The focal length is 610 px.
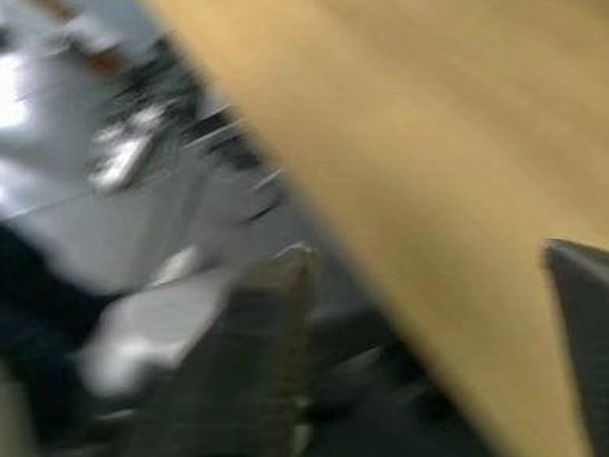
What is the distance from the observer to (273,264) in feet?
0.302

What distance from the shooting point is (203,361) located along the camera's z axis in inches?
2.88

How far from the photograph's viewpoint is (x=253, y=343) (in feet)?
0.245

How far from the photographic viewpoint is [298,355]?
8.1 centimetres

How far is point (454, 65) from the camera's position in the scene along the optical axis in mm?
384

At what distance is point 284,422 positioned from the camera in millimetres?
73
